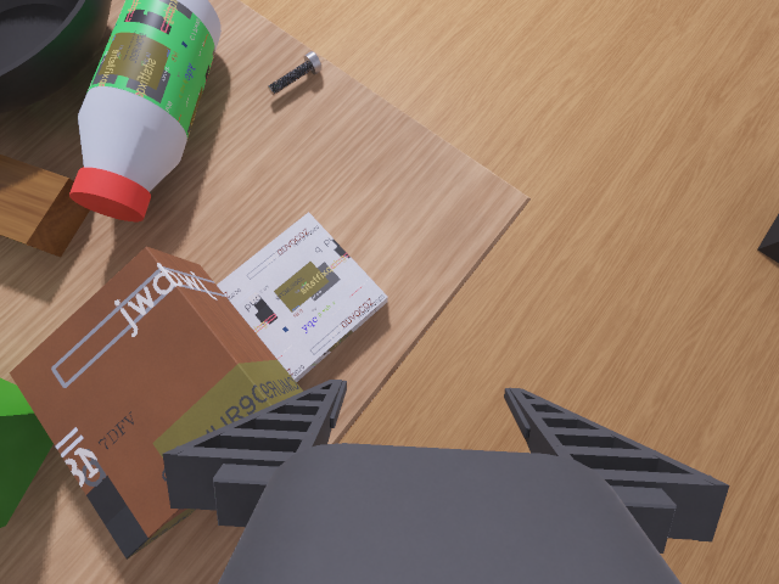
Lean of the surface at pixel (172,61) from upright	37°
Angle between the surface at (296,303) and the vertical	90°
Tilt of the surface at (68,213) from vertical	0°
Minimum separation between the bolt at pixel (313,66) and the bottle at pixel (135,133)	34 mm
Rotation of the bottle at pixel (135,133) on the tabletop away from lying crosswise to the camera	82°
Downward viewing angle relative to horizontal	76°
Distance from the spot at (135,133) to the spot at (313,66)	107 mm
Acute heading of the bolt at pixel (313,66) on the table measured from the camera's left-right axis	40°
